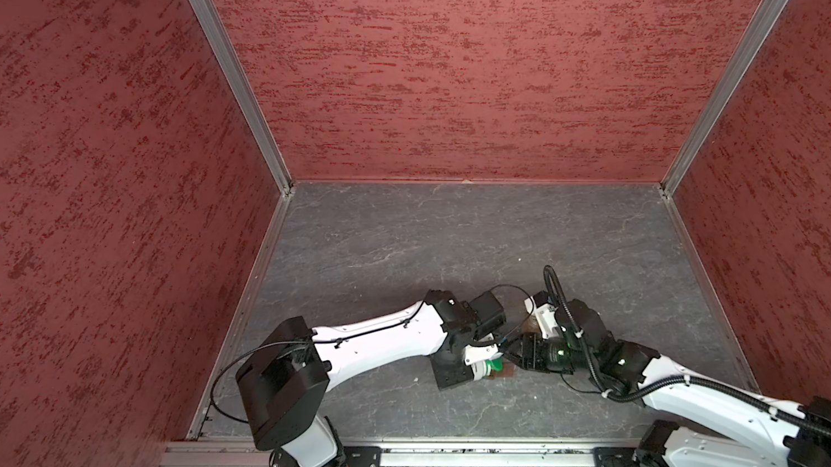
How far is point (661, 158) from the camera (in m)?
1.198
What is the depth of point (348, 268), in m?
1.054
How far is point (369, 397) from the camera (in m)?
0.848
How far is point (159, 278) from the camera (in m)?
0.757
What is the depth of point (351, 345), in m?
0.479
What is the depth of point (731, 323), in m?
1.003
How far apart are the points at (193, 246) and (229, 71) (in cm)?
42.7
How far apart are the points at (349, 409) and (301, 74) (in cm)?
78.6
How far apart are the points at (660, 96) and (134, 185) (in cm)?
116.4
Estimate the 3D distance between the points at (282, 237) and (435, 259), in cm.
43.8
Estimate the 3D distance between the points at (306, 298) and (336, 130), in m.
0.466
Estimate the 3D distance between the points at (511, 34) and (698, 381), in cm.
75.9
